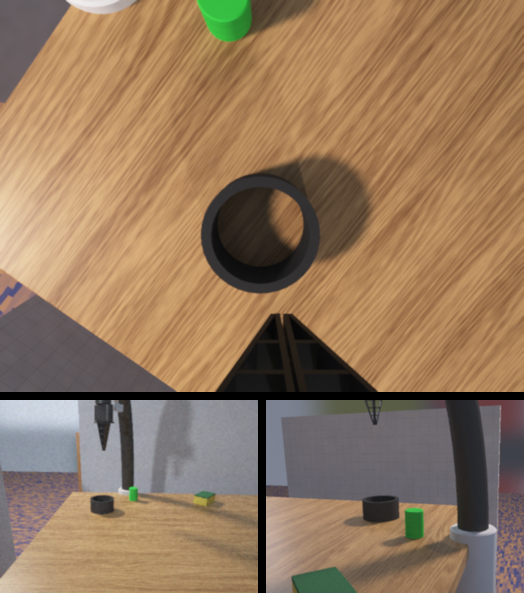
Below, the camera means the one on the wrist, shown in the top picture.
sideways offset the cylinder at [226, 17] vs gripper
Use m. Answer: left by 0.027 meters
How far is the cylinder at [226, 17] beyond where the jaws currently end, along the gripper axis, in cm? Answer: 17.3 centimeters
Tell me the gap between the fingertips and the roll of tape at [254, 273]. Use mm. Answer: 209 millimeters
